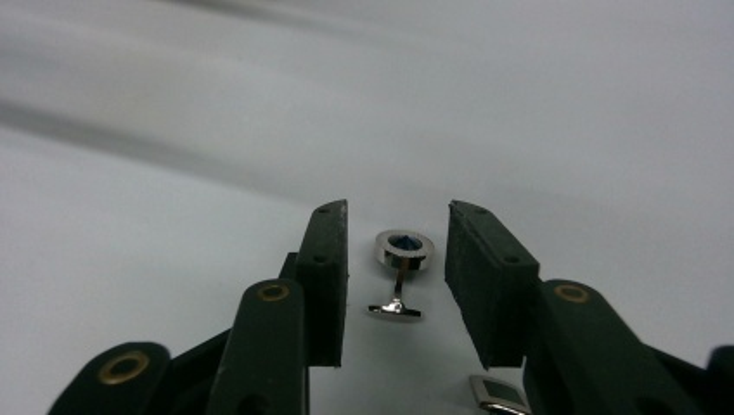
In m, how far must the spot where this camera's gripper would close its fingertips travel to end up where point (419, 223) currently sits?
0.017

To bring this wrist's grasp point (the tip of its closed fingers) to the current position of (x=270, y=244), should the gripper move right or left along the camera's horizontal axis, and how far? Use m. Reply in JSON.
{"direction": "left", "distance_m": 0.041}

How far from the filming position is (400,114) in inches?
5.39

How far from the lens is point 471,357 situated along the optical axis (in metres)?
0.116

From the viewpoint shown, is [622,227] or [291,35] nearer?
[622,227]

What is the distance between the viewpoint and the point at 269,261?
12.5 cm

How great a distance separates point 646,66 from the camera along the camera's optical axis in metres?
0.140

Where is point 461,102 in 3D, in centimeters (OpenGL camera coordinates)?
(3.5, 3.8, -13.8)

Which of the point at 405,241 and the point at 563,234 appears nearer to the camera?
the point at 405,241

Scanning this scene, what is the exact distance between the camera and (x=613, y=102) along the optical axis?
13.6 centimetres

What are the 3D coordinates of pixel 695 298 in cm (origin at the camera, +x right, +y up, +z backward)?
(10.5, -2.9, -11.9)

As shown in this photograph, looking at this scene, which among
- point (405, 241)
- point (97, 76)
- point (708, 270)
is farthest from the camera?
point (97, 76)

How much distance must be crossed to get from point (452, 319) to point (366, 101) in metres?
0.082

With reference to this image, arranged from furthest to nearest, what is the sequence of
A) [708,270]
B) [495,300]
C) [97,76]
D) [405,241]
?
[97,76] → [708,270] → [405,241] → [495,300]

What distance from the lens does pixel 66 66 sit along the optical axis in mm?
145

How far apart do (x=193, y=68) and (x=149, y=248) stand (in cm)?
7.0

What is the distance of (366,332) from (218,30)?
0.127 meters

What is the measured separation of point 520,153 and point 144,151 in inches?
5.30

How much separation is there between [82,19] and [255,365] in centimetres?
17.0

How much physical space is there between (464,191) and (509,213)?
17 mm

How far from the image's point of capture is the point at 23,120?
0.459ft

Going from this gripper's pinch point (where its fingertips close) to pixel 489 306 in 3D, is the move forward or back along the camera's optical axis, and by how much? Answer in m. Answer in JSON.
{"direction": "back", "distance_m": 0.038}

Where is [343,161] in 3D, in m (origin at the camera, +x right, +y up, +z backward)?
(-0.008, 0.016, -0.133)

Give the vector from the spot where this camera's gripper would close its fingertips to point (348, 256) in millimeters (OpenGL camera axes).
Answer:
(-15, -10, -12)

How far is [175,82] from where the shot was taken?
14.2 centimetres

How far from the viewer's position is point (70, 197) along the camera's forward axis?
13.2 cm
